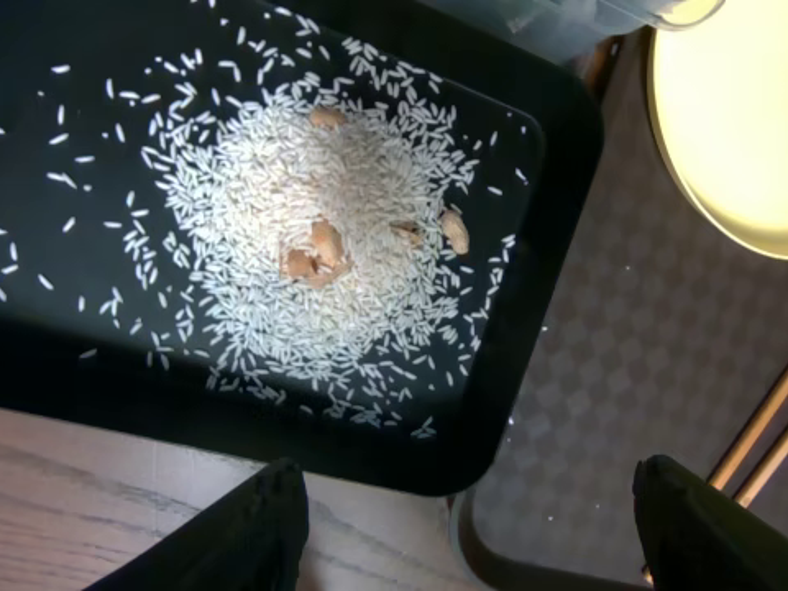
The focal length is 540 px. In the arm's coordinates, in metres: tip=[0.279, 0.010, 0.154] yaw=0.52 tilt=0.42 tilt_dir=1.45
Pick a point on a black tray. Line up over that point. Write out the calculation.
Black tray: pixel (12, 368)
Where the gripper would land: (376, 327)
Gap right in the picture ≈ -0.143 m
Gap up in the picture ≈ -0.009 m
Picture right, in the arm's axes = (cos(yaw), sin(yaw)) = (cos(0.52), sin(0.52)) = (0.868, 0.497)
Picture up, in the arm's axes = (-sin(yaw), cos(yaw)) = (-0.497, 0.868)
Move = gap right × picture right + gap up × picture up = -0.143 × (0.868, 0.497) + (-0.009) × (-0.497, 0.868) = (-0.120, -0.079) m
Target = tip + move = (0.279, 0.010) + (-0.120, -0.079) = (0.159, -0.069) m
Distance to move = √((-0.120)² + (-0.079)²) = 0.144 m
Lined up before moving (within 0.02 m)? 0.144 ≥ 0.02, so no
